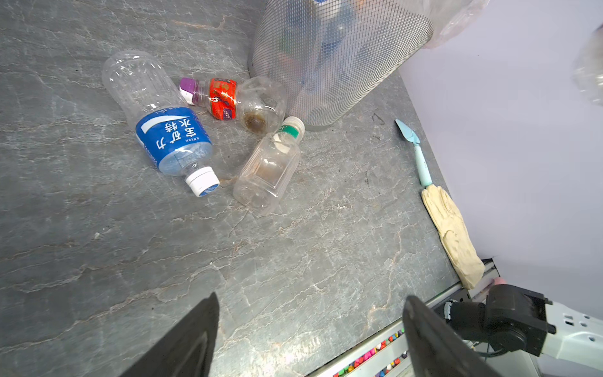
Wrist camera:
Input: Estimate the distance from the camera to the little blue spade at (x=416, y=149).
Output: Its depth is about 58.2 centimeters.
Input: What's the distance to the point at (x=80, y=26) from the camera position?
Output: Roughly 28.4 centimeters from the viewpoint.
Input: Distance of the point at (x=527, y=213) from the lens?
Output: Somewhere near 56.7 centimeters.
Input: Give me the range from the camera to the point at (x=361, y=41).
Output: About 26.6 centimeters.
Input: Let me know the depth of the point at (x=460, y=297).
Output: Somewhere near 48.3 centimeters.
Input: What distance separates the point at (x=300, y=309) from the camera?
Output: Approximately 29.8 centimeters.
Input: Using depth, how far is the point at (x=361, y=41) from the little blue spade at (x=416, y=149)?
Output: My estimate is 40.3 centimeters.
